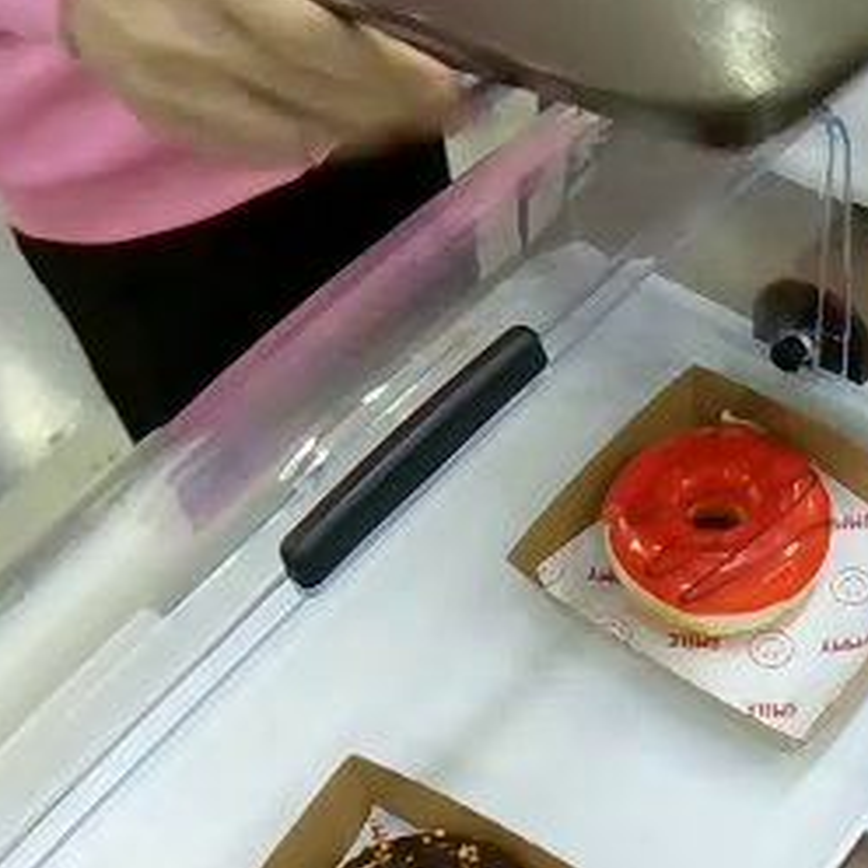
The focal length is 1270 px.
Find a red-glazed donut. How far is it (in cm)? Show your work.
Location: (719, 512)
Opposite edges: (607, 530), (831, 530)
Size in the image = 831 - 607 = 224 px
True size ≈ 8.9 cm
Depth = focal length * true size / size in the image = 1270 * 8.9 / 224 = 50.5 cm
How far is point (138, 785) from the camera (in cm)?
49.7
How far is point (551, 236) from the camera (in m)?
0.385
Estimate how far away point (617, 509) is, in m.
0.506
